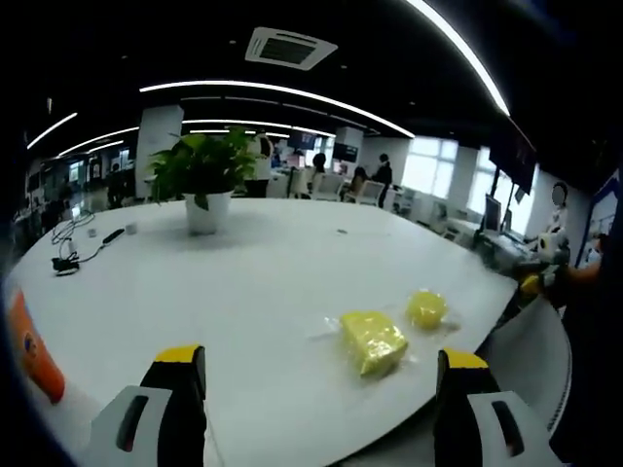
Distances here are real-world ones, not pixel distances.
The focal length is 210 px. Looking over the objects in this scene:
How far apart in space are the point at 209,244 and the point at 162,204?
23.43 inches

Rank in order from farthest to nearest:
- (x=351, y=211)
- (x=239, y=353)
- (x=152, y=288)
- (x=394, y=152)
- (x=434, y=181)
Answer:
(x=394, y=152) → (x=434, y=181) → (x=351, y=211) → (x=152, y=288) → (x=239, y=353)

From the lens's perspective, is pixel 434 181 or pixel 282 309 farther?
pixel 434 181

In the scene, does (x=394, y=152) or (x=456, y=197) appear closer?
(x=456, y=197)

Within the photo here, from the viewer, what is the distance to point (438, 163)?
14.138ft

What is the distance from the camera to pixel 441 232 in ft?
13.698

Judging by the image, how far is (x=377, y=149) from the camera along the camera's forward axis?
5.873 meters

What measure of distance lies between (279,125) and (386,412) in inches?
267.76

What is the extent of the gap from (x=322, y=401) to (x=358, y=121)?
650.6 centimetres

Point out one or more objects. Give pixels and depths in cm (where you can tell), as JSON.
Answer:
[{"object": "ceiling air vent", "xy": [290, 47]}, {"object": "large white table", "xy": [263, 282], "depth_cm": 39.2}, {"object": "yellow rectangular block", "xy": [371, 341], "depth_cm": 24.6}, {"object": "potted plant", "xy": [205, 180], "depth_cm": 46.7}, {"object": "black cable", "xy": [65, 264]}, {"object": "yellow round block", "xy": [426, 307], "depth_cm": 34.3}]

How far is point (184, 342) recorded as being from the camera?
218 mm

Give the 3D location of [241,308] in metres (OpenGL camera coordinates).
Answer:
(-0.132, -0.091, -0.313)

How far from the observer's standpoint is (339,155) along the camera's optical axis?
3668mm

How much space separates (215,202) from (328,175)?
2.377 meters

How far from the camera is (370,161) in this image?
20.125 ft

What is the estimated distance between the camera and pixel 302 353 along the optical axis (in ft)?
0.841

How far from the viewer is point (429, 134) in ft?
14.047

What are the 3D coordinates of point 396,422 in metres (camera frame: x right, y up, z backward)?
(0.088, -0.200, -0.169)
